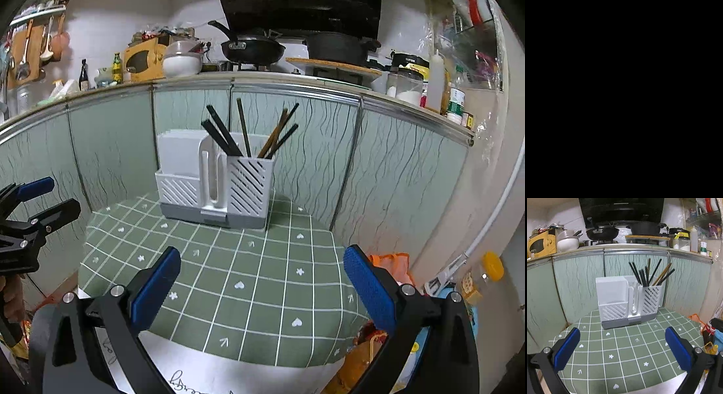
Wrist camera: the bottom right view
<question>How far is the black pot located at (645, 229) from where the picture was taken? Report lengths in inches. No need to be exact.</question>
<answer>30</answer>
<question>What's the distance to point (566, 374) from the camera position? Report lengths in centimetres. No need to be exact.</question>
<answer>19</answer>
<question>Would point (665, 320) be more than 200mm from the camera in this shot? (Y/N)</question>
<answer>Y.</answer>
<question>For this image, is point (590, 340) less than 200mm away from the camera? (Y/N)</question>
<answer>N.</answer>
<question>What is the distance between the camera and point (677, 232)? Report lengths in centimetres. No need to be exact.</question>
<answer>79</answer>
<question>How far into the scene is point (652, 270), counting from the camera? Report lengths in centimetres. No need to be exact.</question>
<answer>69</answer>
